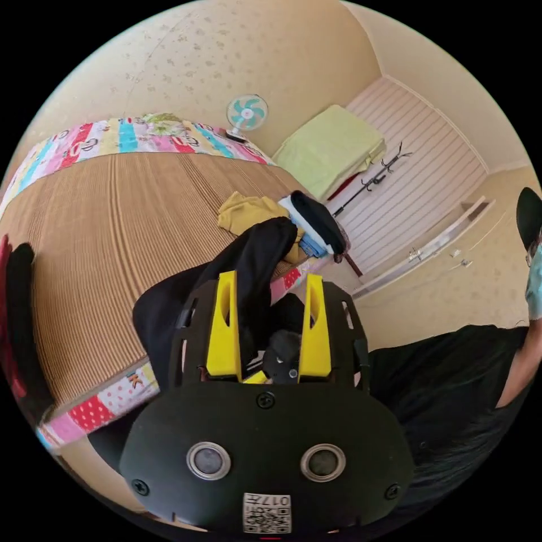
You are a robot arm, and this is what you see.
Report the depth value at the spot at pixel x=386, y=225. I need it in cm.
It's about 190.4 cm away.
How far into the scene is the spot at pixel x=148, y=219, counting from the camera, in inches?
I'd estimate 13.9 in.
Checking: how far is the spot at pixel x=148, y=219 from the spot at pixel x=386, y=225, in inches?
Around 101.8 in, point to point.
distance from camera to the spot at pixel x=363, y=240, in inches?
Maybe 86.6 in.
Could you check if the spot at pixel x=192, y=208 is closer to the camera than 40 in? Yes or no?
Yes
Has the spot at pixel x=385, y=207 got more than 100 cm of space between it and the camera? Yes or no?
Yes
